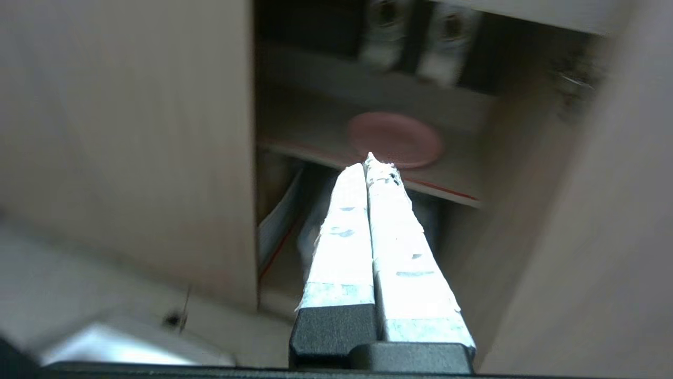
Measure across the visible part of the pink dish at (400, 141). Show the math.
Actual size ~ 20.1 cm
Edges: (349, 126), (441, 153)
Apparent size = sqrt((441 - 349)**2 + (153 - 126)**2) = 96 px
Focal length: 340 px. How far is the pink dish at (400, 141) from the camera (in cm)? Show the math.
Distance from the camera = focal length * actual size / apparent size = 340 * 20.1 / 96 = 71.2 cm
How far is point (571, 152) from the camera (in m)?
0.355
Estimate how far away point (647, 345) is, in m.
0.230
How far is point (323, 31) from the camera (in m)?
0.808
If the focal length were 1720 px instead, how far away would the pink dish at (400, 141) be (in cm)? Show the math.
Distance from the camera = focal length * actual size / apparent size = 1720 * 20.1 / 96 = 360.1 cm
